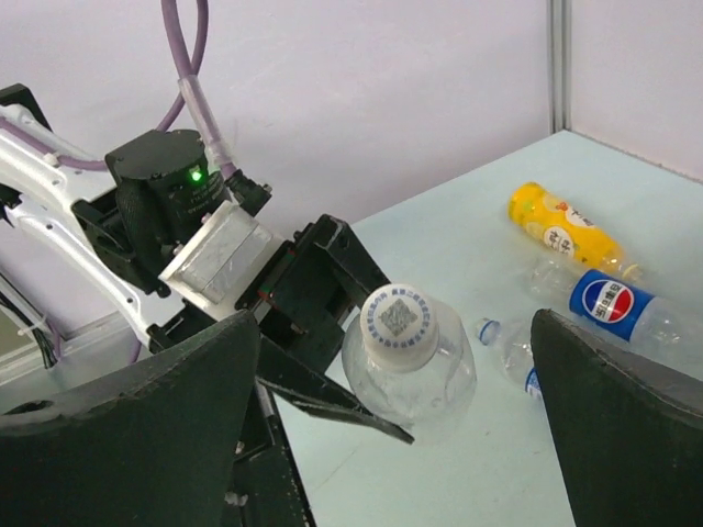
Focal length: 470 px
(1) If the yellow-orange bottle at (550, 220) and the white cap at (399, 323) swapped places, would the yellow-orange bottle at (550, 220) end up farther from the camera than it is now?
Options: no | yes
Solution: no
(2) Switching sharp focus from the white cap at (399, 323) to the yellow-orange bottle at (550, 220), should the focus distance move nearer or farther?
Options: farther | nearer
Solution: farther
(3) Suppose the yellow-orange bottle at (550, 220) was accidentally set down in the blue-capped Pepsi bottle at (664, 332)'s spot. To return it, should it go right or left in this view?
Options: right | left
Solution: left
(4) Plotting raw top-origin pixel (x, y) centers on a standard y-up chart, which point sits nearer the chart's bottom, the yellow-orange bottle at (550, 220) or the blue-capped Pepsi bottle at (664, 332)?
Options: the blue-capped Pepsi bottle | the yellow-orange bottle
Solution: the yellow-orange bottle
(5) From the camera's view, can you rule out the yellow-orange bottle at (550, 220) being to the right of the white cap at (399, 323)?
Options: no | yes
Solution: no
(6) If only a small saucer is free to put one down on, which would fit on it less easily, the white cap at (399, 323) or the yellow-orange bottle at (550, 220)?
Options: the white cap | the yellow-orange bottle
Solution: the yellow-orange bottle
